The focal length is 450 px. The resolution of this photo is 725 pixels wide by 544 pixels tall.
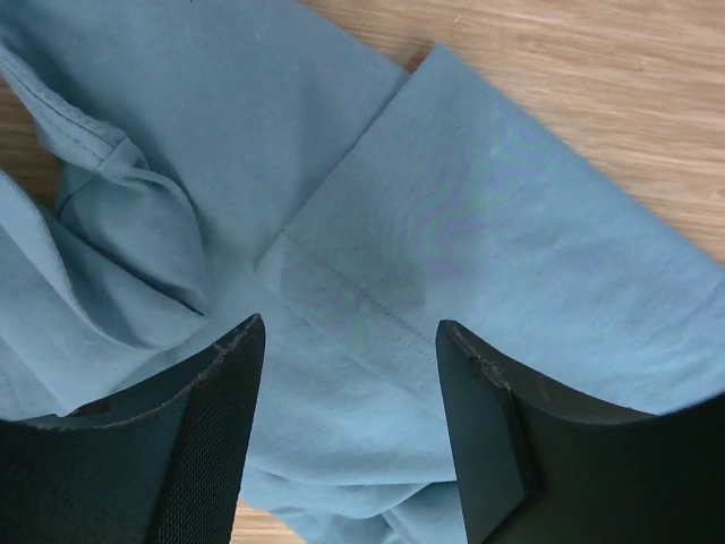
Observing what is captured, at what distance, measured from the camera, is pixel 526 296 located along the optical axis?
179mm

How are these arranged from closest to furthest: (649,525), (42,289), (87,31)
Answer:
(649,525)
(87,31)
(42,289)

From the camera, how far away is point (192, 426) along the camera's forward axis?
8.2cm

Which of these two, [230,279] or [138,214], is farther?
[230,279]

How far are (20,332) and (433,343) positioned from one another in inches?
6.25

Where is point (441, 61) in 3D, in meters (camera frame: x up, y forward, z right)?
(0.073, 0.152, 0.027)

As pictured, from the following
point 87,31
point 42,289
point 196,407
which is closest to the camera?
point 196,407

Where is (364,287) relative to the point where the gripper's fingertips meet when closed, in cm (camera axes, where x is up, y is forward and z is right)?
(1.3, 2.4, 0.4)

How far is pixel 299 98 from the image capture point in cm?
15.3

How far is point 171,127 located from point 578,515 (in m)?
0.157

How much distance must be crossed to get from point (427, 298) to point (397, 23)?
0.331 feet

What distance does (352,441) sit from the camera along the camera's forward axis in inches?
7.24

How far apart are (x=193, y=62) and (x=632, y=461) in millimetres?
159

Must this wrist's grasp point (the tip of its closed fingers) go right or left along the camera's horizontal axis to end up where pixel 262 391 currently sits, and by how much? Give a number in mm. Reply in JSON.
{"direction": "left", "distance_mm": 38}

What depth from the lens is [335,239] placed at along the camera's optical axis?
0.554 feet

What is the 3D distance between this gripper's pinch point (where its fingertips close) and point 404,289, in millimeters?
34

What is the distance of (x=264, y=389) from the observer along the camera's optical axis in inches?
7.08

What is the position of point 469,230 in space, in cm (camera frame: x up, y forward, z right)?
(1.7, 16.8, 4.0)

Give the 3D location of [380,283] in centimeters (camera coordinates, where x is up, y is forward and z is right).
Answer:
(-0.4, 17.4, 0.6)

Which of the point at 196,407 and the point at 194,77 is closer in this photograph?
the point at 196,407

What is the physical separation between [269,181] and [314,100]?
3.3 centimetres

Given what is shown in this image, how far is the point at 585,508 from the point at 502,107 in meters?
0.136

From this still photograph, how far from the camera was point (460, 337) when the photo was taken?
0.126m

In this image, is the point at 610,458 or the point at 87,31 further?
the point at 87,31

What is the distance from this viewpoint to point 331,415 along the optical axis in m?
0.181

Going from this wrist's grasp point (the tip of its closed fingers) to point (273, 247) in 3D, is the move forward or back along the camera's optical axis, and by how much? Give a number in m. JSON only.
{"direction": "forward", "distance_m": 0.020}

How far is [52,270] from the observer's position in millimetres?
142
